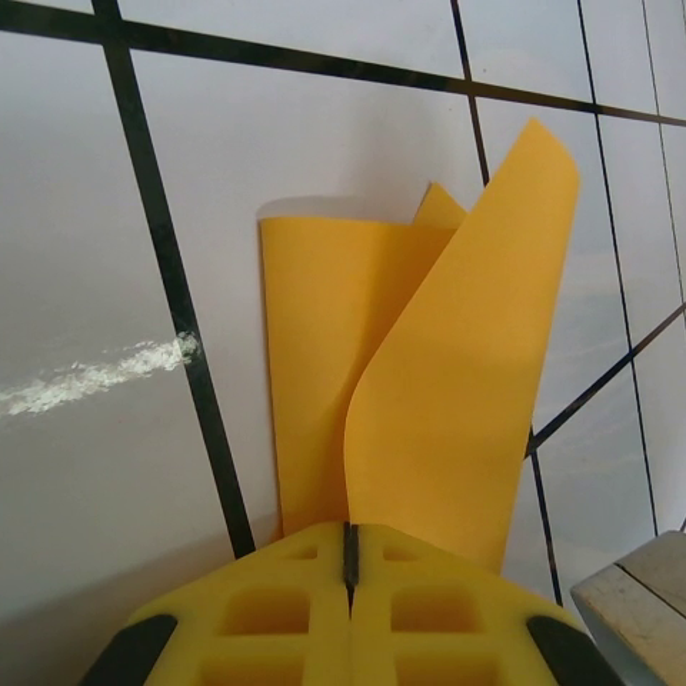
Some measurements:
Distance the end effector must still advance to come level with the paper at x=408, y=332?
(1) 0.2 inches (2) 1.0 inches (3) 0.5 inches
(2)
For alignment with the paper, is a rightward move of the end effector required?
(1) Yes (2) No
(1)
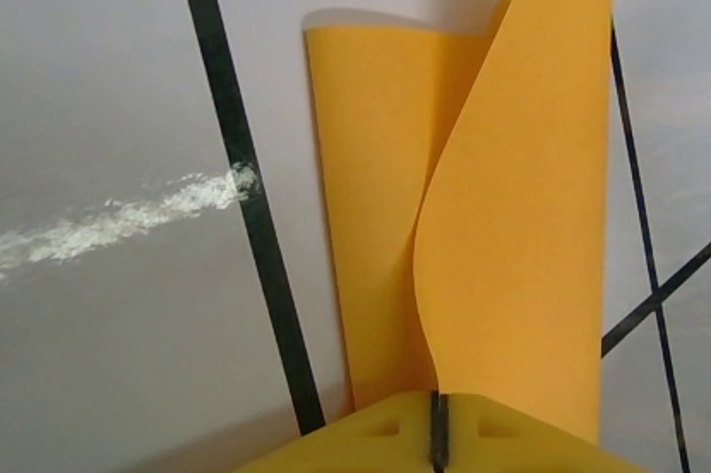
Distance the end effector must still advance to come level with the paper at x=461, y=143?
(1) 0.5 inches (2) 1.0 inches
(2)
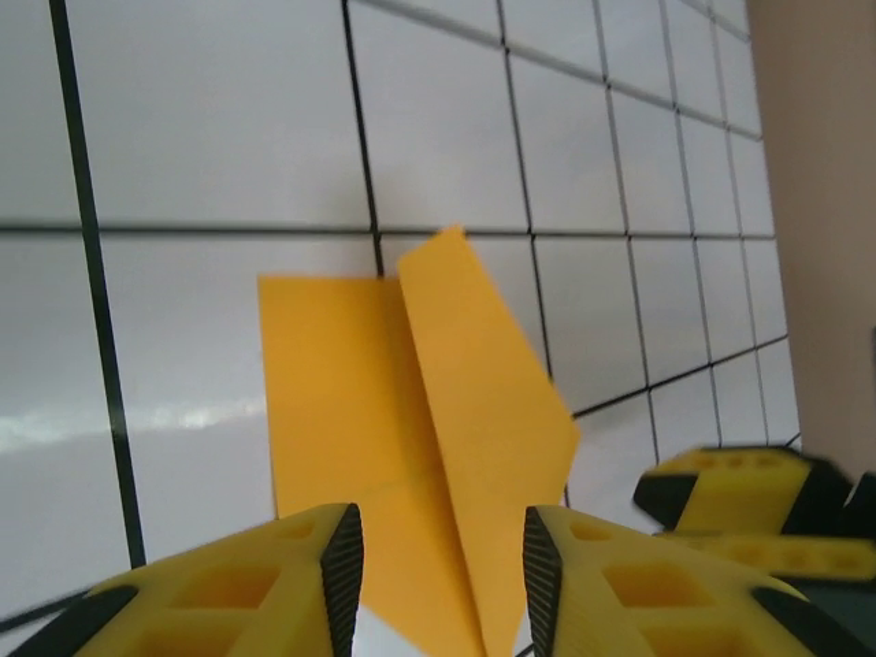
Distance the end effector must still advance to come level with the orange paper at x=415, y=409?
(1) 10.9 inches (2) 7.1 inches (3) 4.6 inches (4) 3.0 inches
(3)
